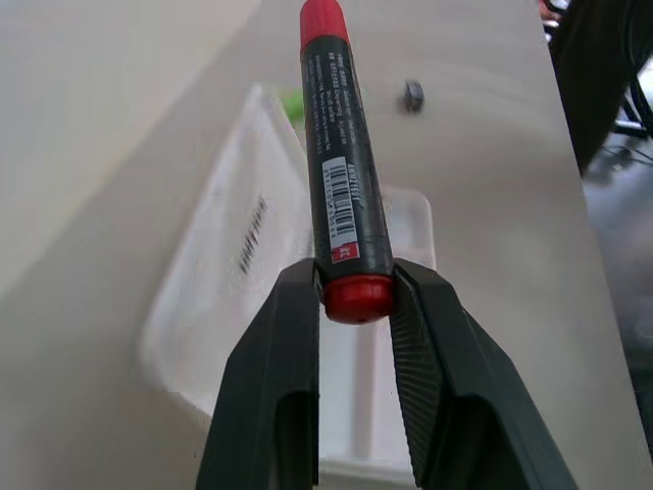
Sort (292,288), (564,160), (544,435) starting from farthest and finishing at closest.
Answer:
(564,160)
(292,288)
(544,435)

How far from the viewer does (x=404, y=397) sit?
0.082 meters

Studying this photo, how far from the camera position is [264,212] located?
8.64 inches

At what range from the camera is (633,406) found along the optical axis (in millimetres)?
228

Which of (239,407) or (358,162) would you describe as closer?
(239,407)

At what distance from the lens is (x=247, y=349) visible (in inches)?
2.61

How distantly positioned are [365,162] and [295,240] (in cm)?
15.4

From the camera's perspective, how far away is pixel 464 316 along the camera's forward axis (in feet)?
0.231

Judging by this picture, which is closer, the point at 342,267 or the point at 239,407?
the point at 239,407

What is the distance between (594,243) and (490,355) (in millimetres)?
308

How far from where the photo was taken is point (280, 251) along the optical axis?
0.785 feet

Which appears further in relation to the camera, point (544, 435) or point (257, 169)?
point (257, 169)

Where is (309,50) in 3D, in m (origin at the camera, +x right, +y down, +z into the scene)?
(-0.006, -0.070, 0.142)

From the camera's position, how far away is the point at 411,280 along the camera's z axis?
0.277 ft

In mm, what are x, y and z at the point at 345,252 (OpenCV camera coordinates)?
(5, 2, 96)

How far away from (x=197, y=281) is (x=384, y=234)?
0.083 metres

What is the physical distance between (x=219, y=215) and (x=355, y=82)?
0.079m

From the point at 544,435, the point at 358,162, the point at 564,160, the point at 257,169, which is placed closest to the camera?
the point at 544,435

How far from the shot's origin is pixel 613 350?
0.251 metres

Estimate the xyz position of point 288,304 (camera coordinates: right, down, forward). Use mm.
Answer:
(-7, 11, 74)

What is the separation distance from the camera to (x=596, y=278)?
0.290 meters

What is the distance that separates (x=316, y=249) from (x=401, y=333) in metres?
0.030

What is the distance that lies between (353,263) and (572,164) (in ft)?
1.168
